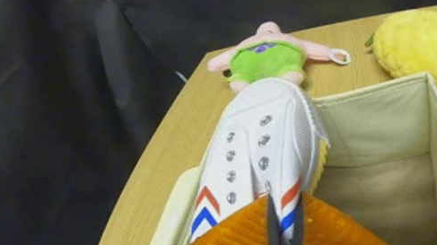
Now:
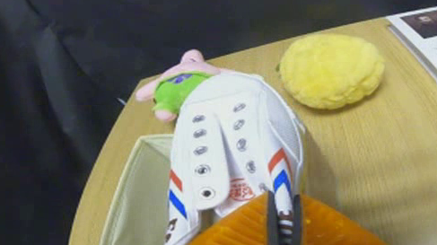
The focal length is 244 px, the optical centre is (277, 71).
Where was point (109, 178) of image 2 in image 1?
[171, 155]
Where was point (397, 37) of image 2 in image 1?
out of view
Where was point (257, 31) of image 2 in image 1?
[335, 11]
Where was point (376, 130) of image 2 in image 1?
out of view
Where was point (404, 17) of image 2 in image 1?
out of view
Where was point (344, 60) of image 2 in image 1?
out of view
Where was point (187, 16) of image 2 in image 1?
out of view
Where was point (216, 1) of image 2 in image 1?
out of view
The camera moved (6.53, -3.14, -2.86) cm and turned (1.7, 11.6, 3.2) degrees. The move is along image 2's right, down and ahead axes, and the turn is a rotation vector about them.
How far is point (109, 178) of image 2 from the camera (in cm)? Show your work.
Match in image 1: (171, 155)
Lens distortion: too large to triangulate
Depth ≈ 34.0 cm
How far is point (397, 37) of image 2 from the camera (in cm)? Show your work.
Match in image 1: out of view, so can't triangulate
Depth ≈ 44.1 cm
